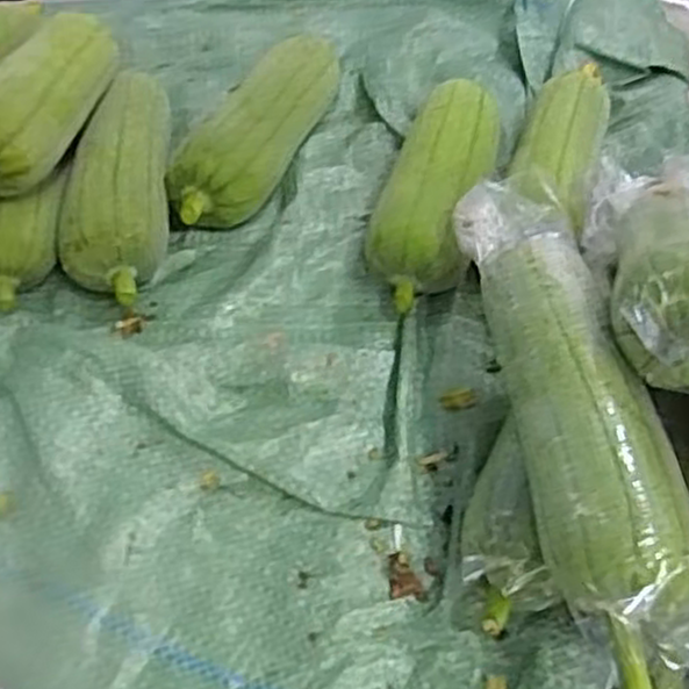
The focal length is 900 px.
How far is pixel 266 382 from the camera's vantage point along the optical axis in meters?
0.54

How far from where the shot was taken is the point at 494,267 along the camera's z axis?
461mm

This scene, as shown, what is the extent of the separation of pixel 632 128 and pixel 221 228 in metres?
0.32

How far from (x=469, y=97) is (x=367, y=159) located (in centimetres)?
9.0

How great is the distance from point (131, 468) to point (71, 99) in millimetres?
233

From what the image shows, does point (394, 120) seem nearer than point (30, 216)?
No

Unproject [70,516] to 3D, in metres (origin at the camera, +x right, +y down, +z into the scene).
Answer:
(-0.146, 0.091, 0.494)

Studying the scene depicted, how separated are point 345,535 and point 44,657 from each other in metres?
0.15

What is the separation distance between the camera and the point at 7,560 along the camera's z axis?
48.4 centimetres

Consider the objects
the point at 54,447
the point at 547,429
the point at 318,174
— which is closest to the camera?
the point at 547,429

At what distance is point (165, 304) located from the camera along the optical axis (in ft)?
1.92

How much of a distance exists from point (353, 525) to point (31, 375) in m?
0.20

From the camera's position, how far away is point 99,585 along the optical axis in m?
0.47

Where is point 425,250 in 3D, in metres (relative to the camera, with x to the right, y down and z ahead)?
(0.049, -0.056, 0.530)

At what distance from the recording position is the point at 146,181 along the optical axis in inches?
22.84

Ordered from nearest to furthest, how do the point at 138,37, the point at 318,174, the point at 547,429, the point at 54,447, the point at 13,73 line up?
the point at 547,429, the point at 54,447, the point at 13,73, the point at 318,174, the point at 138,37

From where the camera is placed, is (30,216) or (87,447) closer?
(87,447)

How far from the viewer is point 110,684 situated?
442 millimetres

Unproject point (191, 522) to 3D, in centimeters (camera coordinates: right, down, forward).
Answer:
(-8.2, 9.5, 49.2)

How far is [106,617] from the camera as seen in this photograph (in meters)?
0.46

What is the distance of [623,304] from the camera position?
38.0 centimetres

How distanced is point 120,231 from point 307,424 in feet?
0.55

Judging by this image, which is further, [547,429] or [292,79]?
[292,79]
